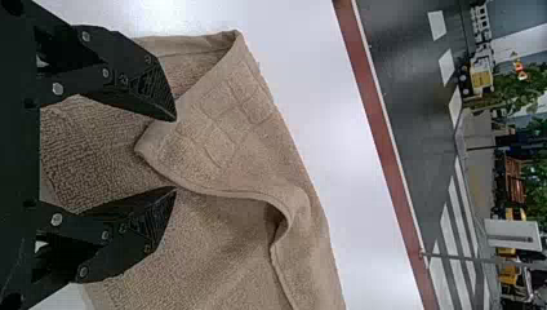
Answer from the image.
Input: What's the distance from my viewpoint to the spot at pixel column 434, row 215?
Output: About 3.76 m from the camera.
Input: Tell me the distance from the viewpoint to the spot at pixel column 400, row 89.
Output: The depth is 3.41 m.
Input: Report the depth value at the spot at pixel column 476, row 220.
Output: It's about 6.09 m away.
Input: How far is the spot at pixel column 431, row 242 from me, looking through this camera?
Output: Looks like 3.49 m.
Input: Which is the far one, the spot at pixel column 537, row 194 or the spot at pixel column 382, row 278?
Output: That's the spot at pixel column 537, row 194.
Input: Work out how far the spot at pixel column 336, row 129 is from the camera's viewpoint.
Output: I'd estimate 0.42 m.
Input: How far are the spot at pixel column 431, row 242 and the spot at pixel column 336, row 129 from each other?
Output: I'd say 3.79 m.
